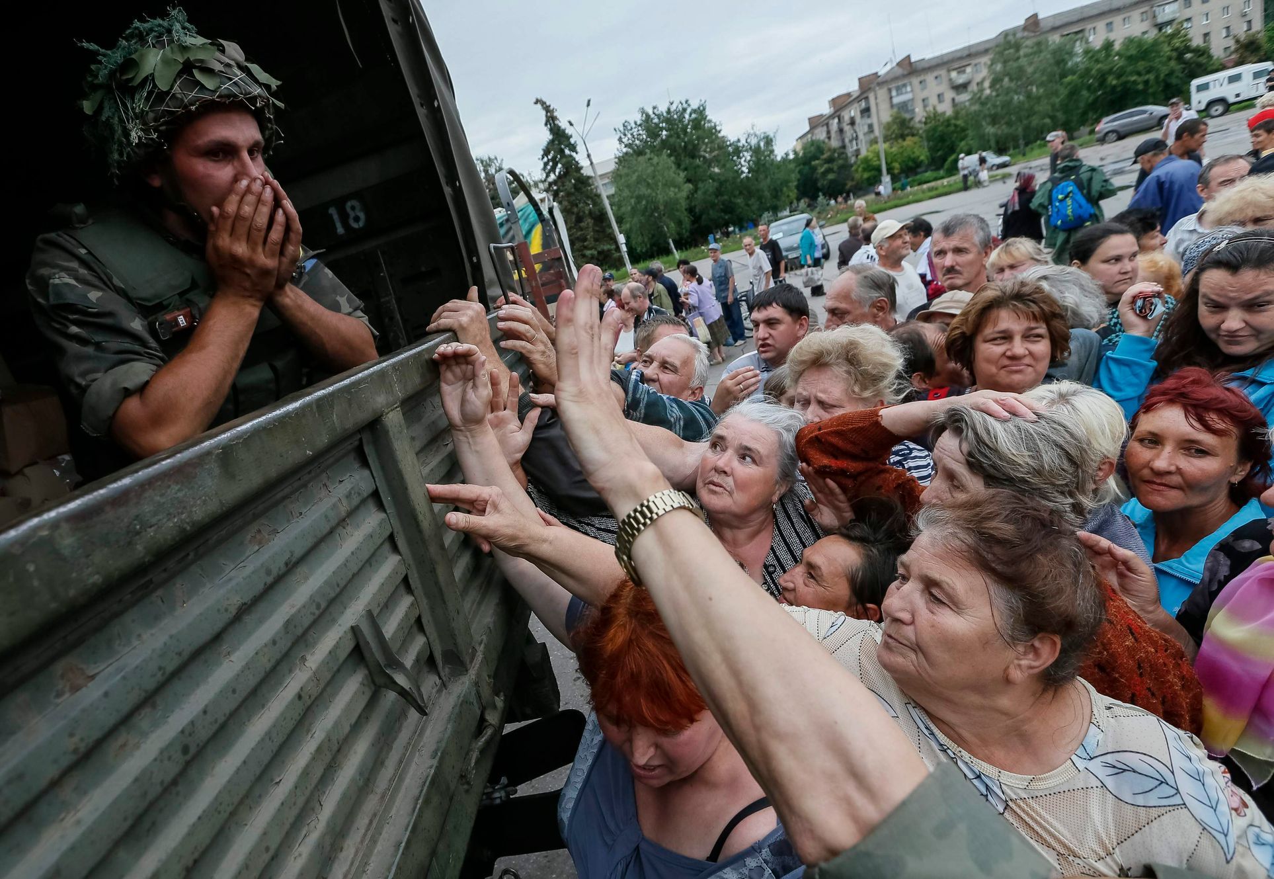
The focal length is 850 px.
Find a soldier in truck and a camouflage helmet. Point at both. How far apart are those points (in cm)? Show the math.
Soldier in truck: pixel (184, 258), depth ≈ 112.9 cm
Camouflage helmet: pixel (166, 86), depth ≈ 104.1 cm
Offset across the image ≈ 19.1 cm
Depth offset = 112.9 − 104.1 = 8.8 cm
Total distance = √(offset across the image² + depth offset²) = √(19.1² + 8.8²) = 21.0 cm
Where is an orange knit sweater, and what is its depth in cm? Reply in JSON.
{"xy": [1117, 638], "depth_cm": 108.3}
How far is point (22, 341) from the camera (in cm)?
159.2
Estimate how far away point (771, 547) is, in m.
1.609
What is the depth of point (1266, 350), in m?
1.657
